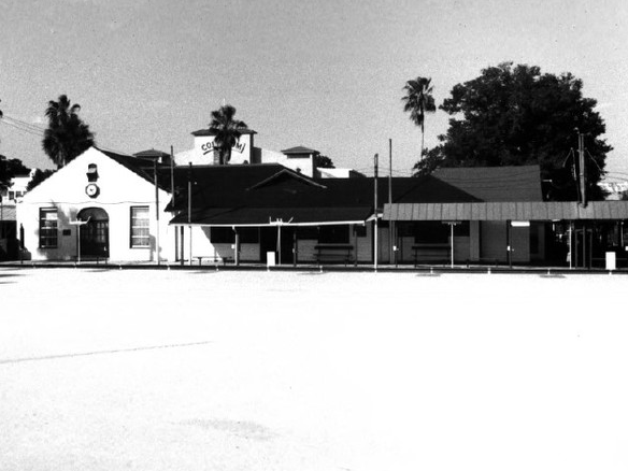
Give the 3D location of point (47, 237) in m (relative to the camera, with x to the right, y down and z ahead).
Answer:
(-15.31, 0.09, 43.74)

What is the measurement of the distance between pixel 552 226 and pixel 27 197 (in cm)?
3572

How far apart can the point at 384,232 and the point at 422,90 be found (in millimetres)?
40058

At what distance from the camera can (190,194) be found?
1488 inches

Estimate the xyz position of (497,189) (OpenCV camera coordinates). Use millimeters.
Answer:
(10766, -2686, 44819)

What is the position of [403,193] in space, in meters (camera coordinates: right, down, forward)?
(4.85, -2.30, 41.22)

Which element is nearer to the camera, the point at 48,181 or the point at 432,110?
the point at 48,181

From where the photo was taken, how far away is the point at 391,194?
4131 centimetres

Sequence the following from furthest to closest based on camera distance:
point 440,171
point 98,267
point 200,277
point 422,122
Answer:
point 422,122, point 440,171, point 98,267, point 200,277

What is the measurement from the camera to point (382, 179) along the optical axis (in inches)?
1737

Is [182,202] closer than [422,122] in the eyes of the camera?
Yes

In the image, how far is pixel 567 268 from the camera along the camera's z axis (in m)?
34.6

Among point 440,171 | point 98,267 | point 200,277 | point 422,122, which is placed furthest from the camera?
point 422,122

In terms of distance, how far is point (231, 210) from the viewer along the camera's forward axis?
132ft

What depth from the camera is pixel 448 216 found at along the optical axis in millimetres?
35668

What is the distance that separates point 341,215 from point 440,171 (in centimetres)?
1289

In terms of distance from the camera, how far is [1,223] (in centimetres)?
5038

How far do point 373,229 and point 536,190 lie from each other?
1143 centimetres

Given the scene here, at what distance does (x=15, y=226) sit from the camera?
165 feet

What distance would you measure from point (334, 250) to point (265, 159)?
41.4m

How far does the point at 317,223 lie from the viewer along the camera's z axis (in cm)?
3656

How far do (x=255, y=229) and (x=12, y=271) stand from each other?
12.1 m
